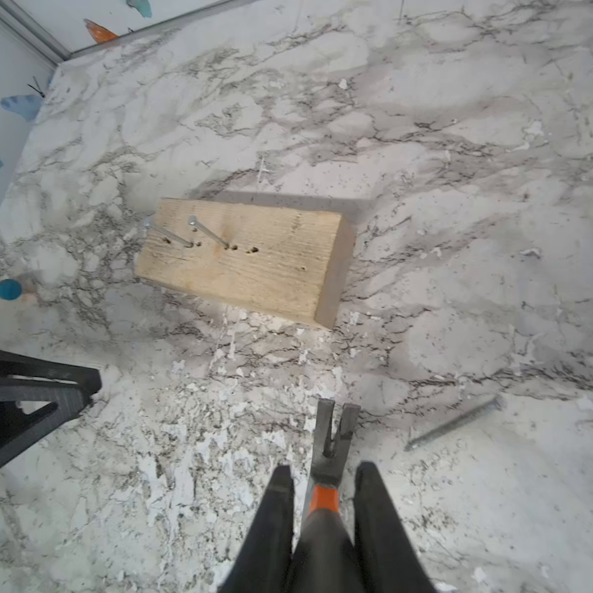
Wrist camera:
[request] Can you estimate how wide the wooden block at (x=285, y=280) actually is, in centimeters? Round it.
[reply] 8 centimeters
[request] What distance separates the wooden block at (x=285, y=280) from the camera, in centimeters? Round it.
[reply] 25 centimeters
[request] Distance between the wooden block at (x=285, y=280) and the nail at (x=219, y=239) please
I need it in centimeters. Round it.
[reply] 7 centimeters
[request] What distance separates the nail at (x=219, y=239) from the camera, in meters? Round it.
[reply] 0.27 meters
